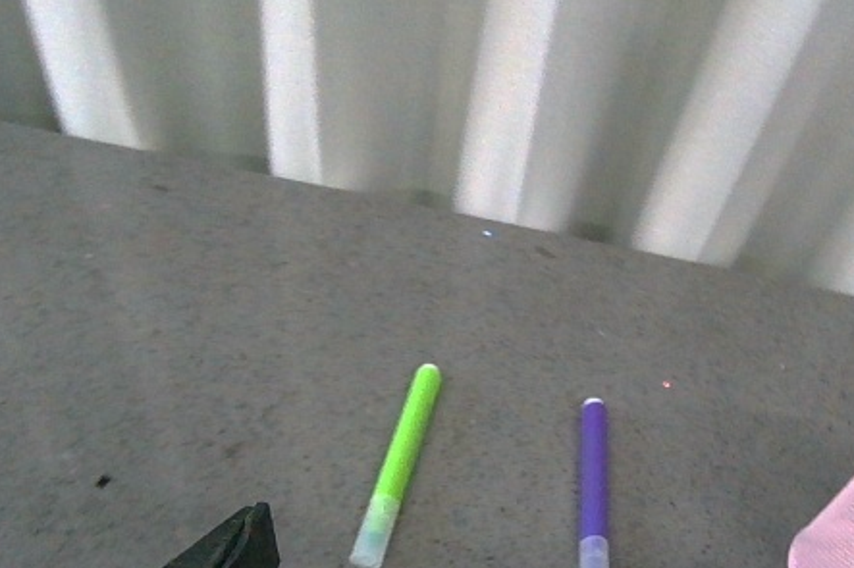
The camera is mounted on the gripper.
After going 20 inches forward, am I still short of the purple pen located at x=592, y=530? (yes/no)
Answer:
No.
Estimate the left/right move needed to align the gripper with the purple pen located at x=592, y=530. [inches] Reply in plain English.
Answer:
Roughly 1.4 inches right for the purple pen located at x=592, y=530.
